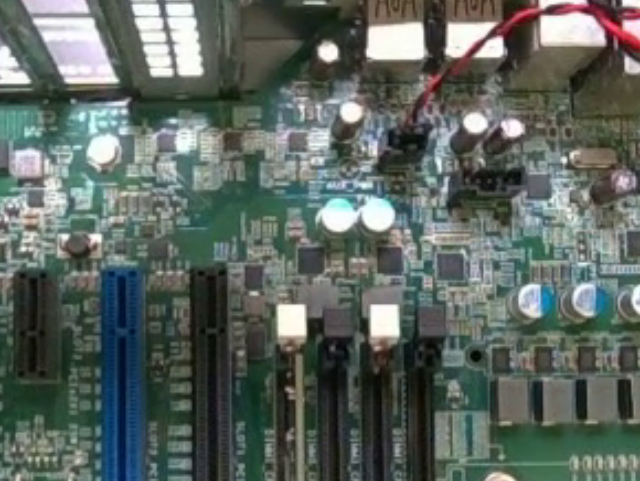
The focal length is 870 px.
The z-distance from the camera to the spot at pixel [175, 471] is 7.9 in.
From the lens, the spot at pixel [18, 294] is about 7.7 in away.
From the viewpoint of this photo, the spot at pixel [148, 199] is 8.3 in away.
